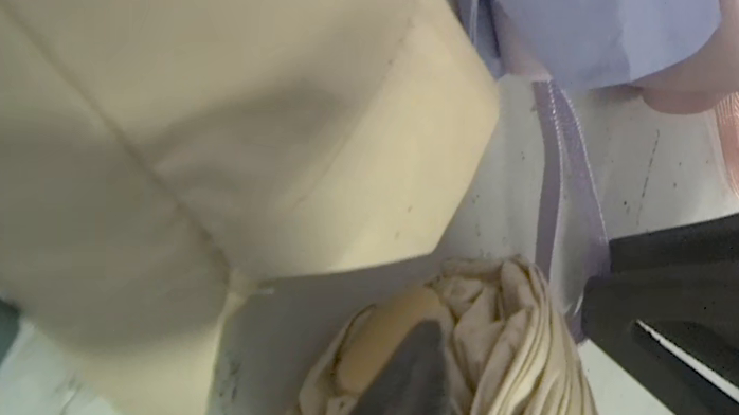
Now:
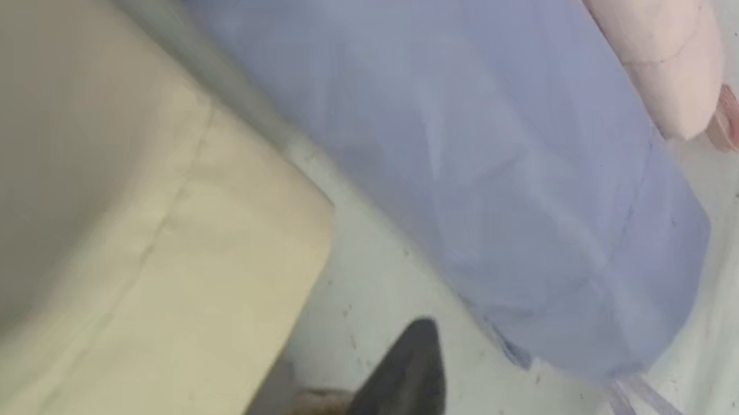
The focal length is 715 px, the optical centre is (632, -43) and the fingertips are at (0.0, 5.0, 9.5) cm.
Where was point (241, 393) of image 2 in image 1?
[439, 220]
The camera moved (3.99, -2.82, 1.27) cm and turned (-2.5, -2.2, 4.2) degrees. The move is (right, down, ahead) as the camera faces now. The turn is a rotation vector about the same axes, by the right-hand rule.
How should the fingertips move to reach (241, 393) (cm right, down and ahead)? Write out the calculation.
Match in image 1: (439, 220)
Lens distortion: small
Without the rotation = (439, 220) rotated by (2.5, 2.2, -4.2) degrees = (489, 195)
Parallax in x = 489 − 241 = 248 px
Pixels from centre = 489 − 632 = -143 px
Depth = (focal length × move right − pixels from centre × move ahead) / parallax = (715 × 3.99 − (-143) × 1.27) / 248 = (2852.85 − (-181.61)) / 248 = 3034.46 / 248 = 12.2 cm
Right of the camera ≈ -6.7 cm
Down from the camera ≈ 7.0 cm
Offset = (right, down, depth) − fingertips = (-6.7, 7.0, 12.2) − (0.0, 5.0, 9.5) = (-6.7, 2.0, 2.7) cm
Between the fingers? no
